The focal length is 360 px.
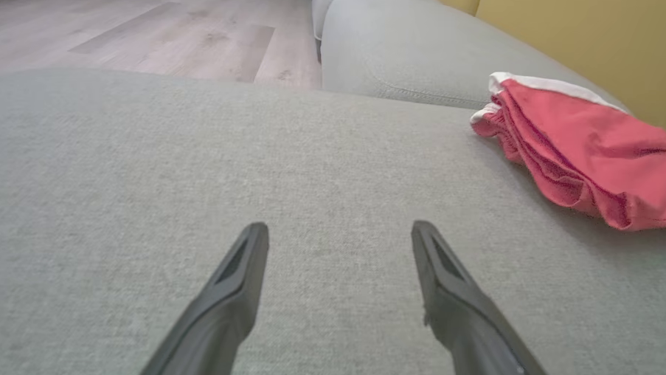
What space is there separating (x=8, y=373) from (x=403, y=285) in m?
0.158

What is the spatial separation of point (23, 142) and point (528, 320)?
12.45 inches

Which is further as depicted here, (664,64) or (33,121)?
(664,64)

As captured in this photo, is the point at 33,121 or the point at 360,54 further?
the point at 360,54

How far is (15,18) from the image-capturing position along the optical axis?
162.1 centimetres

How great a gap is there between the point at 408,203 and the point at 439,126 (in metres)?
0.142

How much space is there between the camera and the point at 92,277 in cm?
15.3

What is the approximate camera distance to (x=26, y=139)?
0.770 feet

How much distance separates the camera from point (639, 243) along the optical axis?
22.3 centimetres

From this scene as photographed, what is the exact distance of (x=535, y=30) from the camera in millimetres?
1093

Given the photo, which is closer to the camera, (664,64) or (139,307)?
(139,307)

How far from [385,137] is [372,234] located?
0.122m

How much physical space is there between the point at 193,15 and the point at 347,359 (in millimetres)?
2417

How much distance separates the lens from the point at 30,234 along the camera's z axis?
168 mm

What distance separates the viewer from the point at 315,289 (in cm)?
16.4

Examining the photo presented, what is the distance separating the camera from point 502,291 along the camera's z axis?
177 mm

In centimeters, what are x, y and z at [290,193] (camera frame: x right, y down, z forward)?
(-2.5, 0.4, 21.7)

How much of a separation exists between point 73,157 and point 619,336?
31.7cm

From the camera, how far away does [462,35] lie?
844mm

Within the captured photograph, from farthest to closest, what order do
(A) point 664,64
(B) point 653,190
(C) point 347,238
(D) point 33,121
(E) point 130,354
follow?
(A) point 664,64
(D) point 33,121
(B) point 653,190
(C) point 347,238
(E) point 130,354

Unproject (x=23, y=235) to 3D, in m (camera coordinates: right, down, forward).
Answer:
(-0.147, 0.023, 0.167)

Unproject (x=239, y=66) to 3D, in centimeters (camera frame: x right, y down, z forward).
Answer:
(-38.8, -50.2, 152.0)

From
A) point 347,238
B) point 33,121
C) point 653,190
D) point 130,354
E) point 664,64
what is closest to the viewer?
point 130,354
